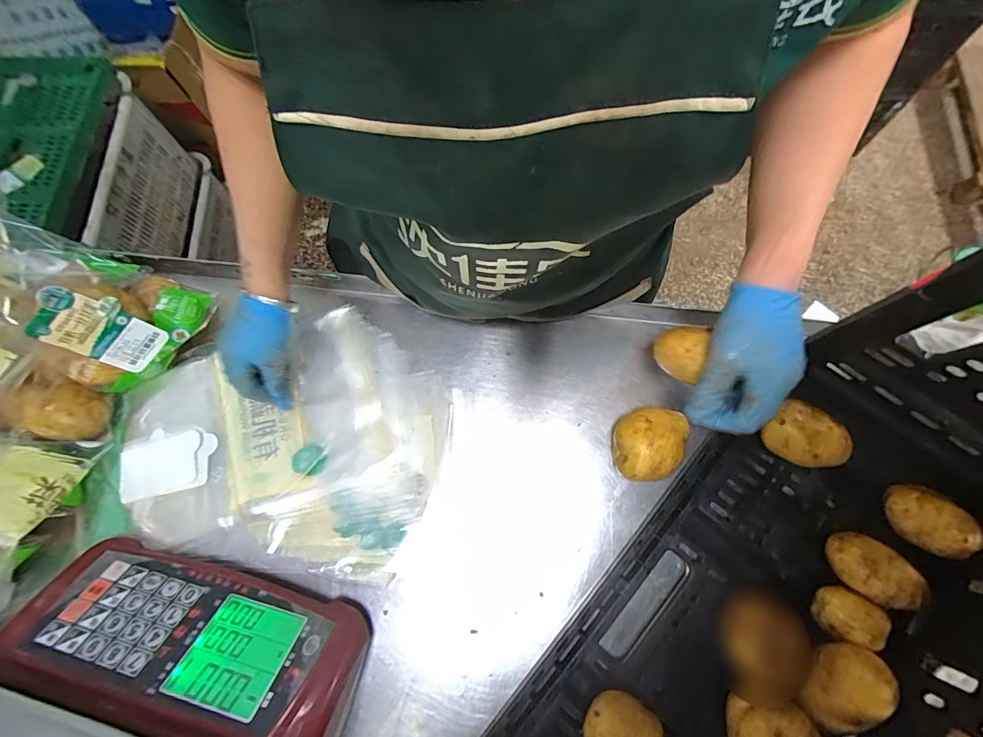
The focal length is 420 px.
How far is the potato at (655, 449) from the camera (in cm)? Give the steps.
Endpoints: (610, 439), (688, 439)
Physical size ≈ 8.1 cm
Size in the image = 688 − 610 = 78 px
Depth = focal length × physical size / size in the image = 420 × 8.1 / 78 = 43.6 cm
